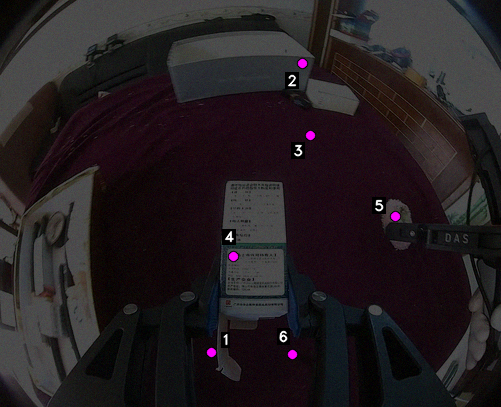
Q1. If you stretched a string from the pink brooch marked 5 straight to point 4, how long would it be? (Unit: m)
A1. 0.166 metres or so.

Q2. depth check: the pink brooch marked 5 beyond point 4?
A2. yes

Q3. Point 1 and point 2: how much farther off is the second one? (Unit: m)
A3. I'd say 0.153 metres.

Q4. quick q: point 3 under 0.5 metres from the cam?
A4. yes

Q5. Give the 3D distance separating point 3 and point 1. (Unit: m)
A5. Approximately 0.329 metres.

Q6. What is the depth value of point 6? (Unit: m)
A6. Roughly 0.145 metres from the viewpoint.

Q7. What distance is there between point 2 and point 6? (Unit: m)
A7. Estimated: 0.472 metres.

